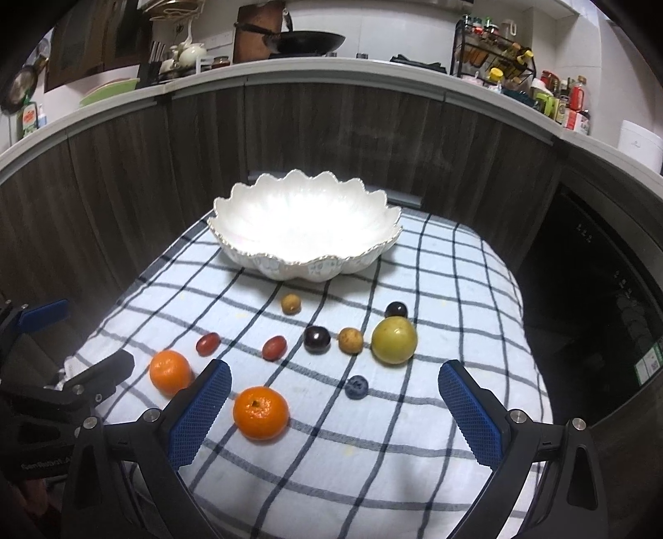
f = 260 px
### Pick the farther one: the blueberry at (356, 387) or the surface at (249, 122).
The surface at (249, 122)

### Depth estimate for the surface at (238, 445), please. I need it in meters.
0.176 m

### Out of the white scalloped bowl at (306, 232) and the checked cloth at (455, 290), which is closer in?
The checked cloth

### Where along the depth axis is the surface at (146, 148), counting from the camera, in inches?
25.5 in

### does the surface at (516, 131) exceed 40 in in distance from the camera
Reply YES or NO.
NO

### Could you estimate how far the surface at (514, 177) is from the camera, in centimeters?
56.7 cm

